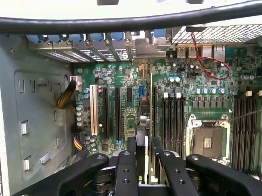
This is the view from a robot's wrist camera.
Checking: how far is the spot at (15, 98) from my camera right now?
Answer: 15.1 cm
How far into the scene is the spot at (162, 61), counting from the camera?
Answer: 27.2 cm
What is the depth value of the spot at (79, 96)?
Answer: 28.1 cm
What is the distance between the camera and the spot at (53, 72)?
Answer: 22.2 cm
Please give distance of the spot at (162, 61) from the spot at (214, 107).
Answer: 12.0 cm
